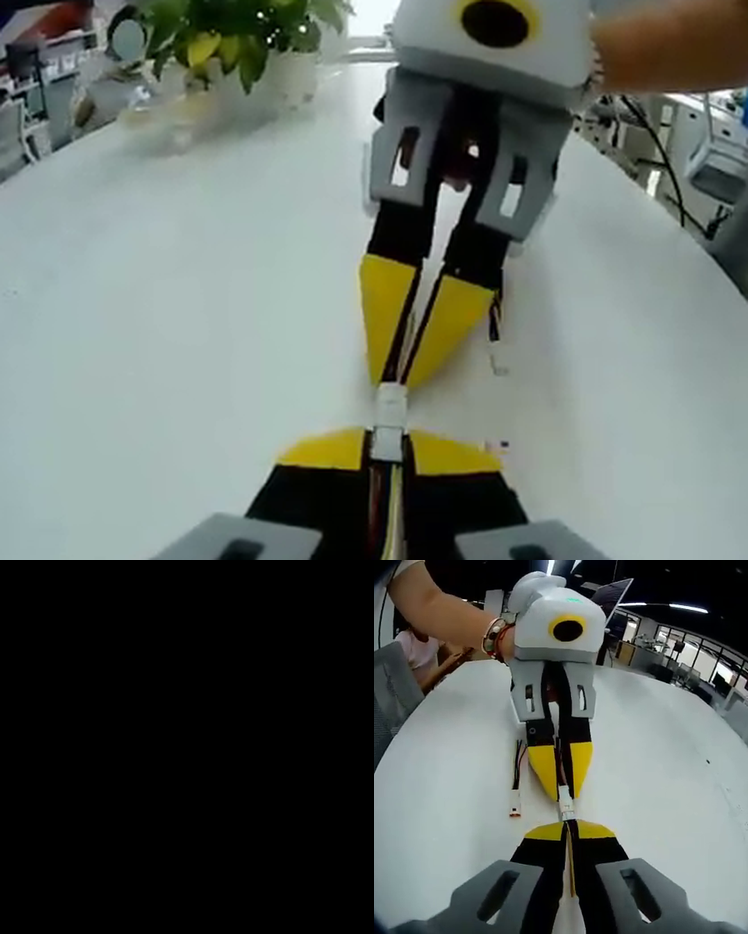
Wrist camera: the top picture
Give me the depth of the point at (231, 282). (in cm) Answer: approximately 22.6 cm
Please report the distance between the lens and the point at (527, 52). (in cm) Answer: approximately 10.5 cm
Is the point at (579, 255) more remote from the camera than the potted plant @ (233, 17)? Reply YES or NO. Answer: NO
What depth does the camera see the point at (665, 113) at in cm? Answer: approximately 235.2 cm
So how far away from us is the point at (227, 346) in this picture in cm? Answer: approximately 18.3 cm
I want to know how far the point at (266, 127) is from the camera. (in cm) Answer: approximately 55.0 cm
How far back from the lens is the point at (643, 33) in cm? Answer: approximately 15.2 cm
